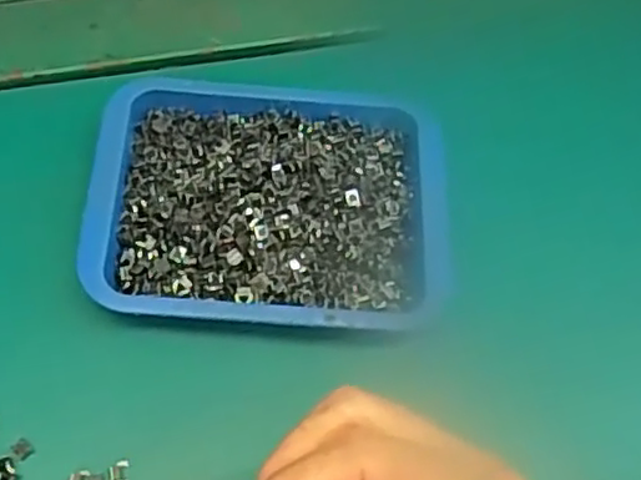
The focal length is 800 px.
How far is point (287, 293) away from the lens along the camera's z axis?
33.9 cm

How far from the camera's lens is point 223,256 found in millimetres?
338

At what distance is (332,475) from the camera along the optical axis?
8.45 inches

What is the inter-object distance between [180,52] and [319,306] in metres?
0.157

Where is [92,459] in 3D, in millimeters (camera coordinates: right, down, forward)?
(-92, 89, 322)

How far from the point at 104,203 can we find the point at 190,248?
0.141 ft

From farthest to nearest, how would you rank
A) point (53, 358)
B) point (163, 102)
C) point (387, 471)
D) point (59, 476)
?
1. point (163, 102)
2. point (53, 358)
3. point (59, 476)
4. point (387, 471)

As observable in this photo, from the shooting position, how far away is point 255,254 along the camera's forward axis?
0.339 meters

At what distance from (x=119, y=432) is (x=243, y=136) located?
143 millimetres

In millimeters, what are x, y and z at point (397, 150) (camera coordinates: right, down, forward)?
(36, -43, 386)

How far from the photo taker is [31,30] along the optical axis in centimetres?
39.8

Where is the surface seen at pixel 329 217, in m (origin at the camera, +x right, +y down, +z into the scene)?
(0.004, -0.010, 0.354)

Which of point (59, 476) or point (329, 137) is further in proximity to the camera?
point (329, 137)

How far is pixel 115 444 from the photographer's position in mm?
328

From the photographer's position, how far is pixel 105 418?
33.4cm

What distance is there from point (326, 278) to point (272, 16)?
15.5cm

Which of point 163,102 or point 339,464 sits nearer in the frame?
point 339,464

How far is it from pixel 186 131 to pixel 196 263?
0.233 ft

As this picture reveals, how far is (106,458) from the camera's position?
1.061ft

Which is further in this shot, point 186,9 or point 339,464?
point 186,9

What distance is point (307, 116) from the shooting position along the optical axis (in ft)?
1.255

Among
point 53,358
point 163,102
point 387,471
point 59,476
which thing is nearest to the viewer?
point 387,471

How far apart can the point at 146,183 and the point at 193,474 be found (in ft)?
0.416
